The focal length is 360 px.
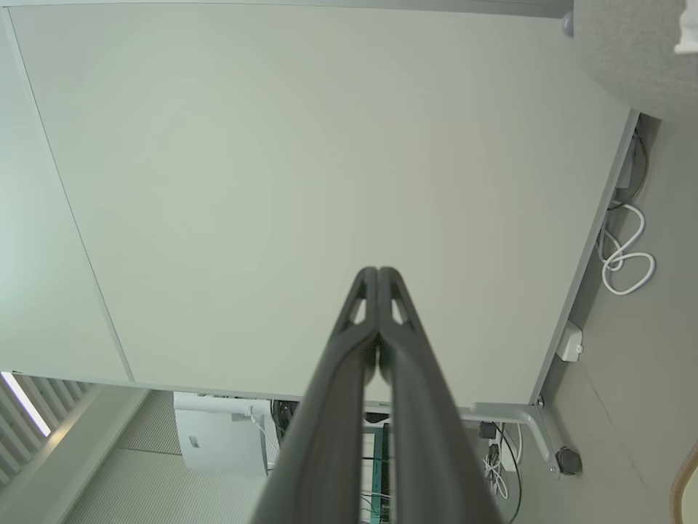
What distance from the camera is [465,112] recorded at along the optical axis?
637 mm

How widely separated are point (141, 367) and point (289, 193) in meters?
0.712

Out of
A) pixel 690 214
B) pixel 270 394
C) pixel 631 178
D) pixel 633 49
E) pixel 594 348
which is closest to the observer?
pixel 633 49

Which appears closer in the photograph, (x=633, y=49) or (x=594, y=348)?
(x=633, y=49)

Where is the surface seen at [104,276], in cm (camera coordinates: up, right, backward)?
(-3.6, -59.4, -90.8)

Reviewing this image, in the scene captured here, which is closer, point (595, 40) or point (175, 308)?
point (595, 40)

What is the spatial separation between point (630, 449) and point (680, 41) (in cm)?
79.1

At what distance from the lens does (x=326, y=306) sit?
2.906 ft

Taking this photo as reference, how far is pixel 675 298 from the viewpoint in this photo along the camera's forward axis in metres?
0.566

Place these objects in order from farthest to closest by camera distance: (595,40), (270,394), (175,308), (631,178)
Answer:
(270,394) → (175,308) → (631,178) → (595,40)

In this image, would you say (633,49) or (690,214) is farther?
(690,214)

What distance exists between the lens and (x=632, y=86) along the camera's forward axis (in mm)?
260

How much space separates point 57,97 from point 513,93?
859 mm

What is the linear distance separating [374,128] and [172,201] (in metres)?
0.456

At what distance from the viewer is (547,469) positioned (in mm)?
1001

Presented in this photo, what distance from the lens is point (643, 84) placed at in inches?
9.51

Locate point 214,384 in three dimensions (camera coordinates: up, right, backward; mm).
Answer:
(-354, -388, -1064)

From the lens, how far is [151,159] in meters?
0.746

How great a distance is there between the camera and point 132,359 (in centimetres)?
104.7

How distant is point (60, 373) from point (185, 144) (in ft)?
2.787

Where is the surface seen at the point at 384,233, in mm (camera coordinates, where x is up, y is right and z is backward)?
(61, 77, -776)

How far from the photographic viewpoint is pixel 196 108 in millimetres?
689

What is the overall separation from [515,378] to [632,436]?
315 mm
